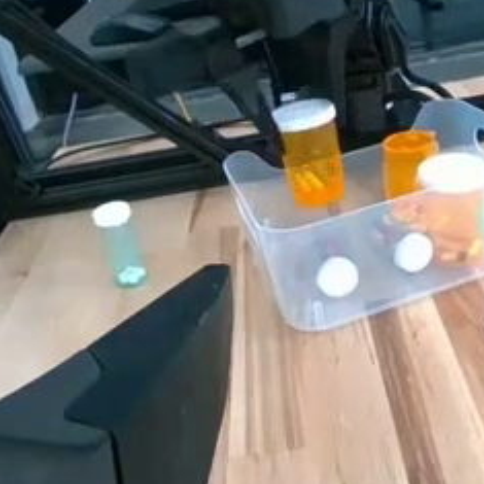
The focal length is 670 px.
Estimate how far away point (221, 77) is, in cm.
39.7
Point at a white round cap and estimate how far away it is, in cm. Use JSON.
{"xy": [305, 114], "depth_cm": 44.2}
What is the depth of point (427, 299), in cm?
43.5
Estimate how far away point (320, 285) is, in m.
0.405
